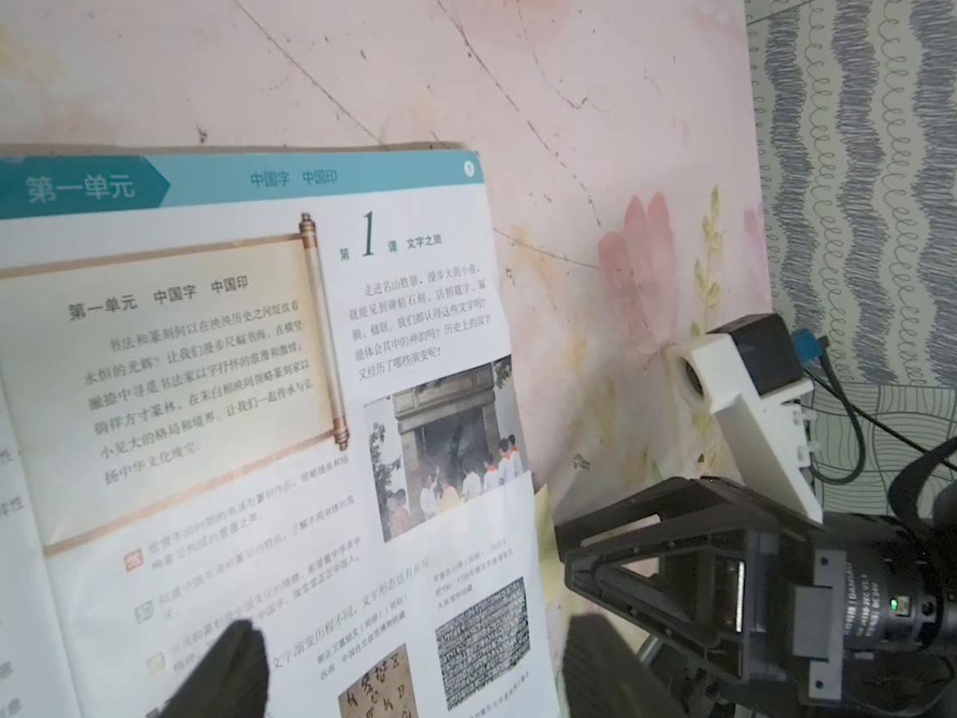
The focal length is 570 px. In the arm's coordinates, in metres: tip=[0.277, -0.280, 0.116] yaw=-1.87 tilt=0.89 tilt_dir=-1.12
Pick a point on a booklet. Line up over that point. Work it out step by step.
Booklet: pixel (55, 414)
Spot straight below the gripper: (201, 537)
Offset right in the picture ≈ -0.039 m
Offset up in the picture ≈ 0.035 m
Picture right, in the arm's axes = (cos(yaw), sin(yaw)) = (cos(-1.87), sin(-1.87)) = (-0.295, -0.956)
Picture up, in the arm's axes = (-sin(yaw), cos(yaw)) = (0.956, -0.295)
Move = offset right × picture right + offset up × picture up = -0.039 × (-0.295, -0.956) + 0.035 × (0.956, -0.295) = (0.045, 0.027) m
New position = tip + move = (0.277, -0.280) + (0.045, 0.027) = (0.322, -0.253) m
Distance to move = √(0.045² + 0.027²) = 0.052 m
Lined up to begin with (within 0.02 m)? 0.052 ≥ 0.02, so no
